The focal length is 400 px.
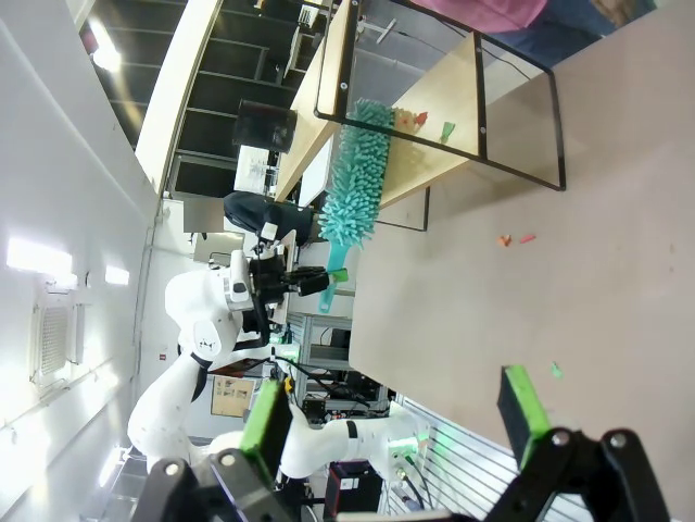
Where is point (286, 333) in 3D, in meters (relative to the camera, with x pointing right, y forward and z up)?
(-0.342, 2.517, -0.402)

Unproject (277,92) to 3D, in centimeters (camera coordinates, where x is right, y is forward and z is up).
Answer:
(-97.6, 578.5, 282.0)

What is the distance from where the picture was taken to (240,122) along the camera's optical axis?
62.5 centimetres

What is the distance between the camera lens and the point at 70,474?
2.561 meters

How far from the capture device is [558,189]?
0.479m

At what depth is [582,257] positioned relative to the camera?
16.98 inches

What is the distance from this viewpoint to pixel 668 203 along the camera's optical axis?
304mm

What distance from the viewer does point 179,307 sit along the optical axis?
2.045 feet

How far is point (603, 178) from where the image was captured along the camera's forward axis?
0.404 m

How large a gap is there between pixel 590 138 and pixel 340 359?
214.4 cm

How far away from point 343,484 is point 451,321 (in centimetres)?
140.7

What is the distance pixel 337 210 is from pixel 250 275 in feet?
0.591

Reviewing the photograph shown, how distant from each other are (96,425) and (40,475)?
1.359 m

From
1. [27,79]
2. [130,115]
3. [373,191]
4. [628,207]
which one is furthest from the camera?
[130,115]

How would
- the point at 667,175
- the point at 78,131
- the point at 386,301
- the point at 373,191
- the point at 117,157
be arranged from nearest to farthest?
1. the point at 667,175
2. the point at 373,191
3. the point at 386,301
4. the point at 78,131
5. the point at 117,157

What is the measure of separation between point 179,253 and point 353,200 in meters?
5.322

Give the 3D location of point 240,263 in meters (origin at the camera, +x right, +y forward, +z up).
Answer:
(-0.157, 0.616, 0.012)

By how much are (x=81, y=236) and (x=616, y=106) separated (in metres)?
3.695

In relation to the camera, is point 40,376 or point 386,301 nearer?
point 386,301

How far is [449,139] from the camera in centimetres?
48.2

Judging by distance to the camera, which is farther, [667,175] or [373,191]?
[373,191]

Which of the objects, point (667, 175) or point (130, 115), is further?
point (130, 115)

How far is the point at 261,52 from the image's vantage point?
5551mm
